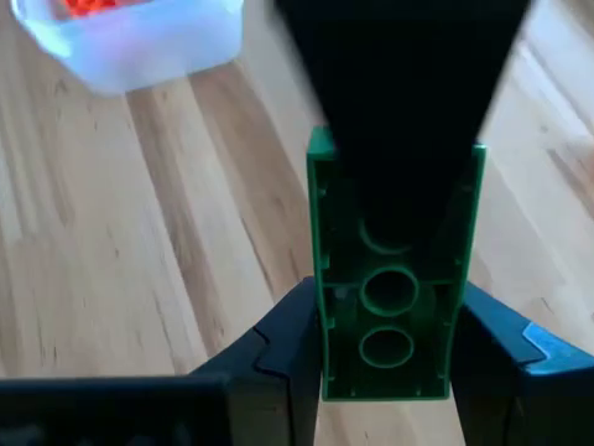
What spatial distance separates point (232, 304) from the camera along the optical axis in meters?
0.238

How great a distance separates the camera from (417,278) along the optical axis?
3.20 inches

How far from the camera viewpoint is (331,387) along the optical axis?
9.6cm

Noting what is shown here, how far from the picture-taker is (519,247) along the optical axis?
250mm

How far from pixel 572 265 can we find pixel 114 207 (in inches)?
11.67

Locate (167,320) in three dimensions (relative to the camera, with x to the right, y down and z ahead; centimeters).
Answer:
(-7.2, 5.5, 23.5)

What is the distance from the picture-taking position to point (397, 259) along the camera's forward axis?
0.080 m

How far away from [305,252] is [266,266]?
0.98 inches

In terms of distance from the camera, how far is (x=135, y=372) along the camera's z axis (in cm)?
22.4

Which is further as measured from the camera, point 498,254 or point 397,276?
point 498,254

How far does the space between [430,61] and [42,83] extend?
0.320m

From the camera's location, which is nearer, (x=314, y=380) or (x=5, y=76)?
(x=314, y=380)

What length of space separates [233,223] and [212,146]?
0.058 meters

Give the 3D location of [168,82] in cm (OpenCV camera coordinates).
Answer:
(-9.0, -10.0, 29.7)

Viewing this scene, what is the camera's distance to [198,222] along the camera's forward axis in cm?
25.7

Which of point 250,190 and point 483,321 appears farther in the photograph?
point 250,190

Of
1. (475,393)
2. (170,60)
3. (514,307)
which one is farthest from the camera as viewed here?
(170,60)

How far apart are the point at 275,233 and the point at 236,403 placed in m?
0.210

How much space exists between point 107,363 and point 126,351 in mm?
11

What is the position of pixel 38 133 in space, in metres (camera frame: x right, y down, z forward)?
(-0.168, -0.059, 0.280)

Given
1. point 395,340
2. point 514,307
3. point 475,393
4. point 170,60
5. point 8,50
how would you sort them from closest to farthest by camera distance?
point 475,393, point 395,340, point 514,307, point 170,60, point 8,50

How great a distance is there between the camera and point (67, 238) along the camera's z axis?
25.3 cm

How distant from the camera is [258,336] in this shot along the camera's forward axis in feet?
0.239
